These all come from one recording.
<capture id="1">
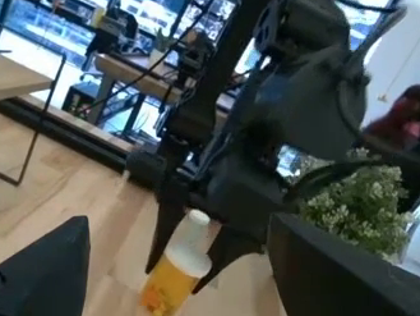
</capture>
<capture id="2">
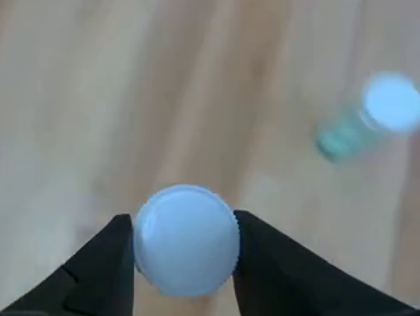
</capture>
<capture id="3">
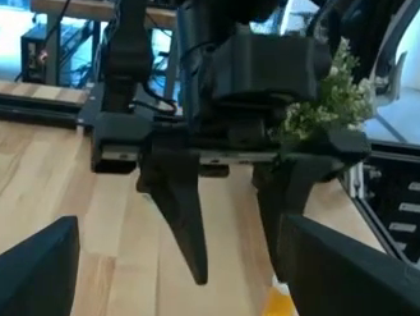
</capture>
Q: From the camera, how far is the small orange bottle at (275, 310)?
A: 37.8 cm from the camera.
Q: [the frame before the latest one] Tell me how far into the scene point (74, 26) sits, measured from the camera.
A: 25.4 cm from the camera.
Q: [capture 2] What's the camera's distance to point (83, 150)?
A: I'd say 23.5 cm.
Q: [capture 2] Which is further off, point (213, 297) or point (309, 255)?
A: That's point (213, 297).
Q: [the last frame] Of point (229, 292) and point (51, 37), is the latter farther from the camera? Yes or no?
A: yes
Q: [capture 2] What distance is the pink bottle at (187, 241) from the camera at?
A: Estimated at 9.9 cm.
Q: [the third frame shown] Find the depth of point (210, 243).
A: That's 48.2 cm.
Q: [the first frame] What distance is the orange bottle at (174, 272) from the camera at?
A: 36.8 cm.
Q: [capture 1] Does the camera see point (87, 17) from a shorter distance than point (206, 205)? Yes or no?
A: no
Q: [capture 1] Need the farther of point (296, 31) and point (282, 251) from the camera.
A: Point (296, 31) is deeper.
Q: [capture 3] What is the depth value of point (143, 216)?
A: Approximately 50.0 cm.
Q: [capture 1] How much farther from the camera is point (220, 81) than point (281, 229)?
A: About 55.5 cm further away.
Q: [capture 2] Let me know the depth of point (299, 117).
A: Estimated at 26.0 cm.
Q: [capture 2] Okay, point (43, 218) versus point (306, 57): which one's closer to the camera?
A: Closer: point (43, 218)
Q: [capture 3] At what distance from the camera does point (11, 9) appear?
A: Its depth is about 366.8 cm.
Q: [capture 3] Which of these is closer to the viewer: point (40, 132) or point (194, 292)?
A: Point (194, 292) is in front.
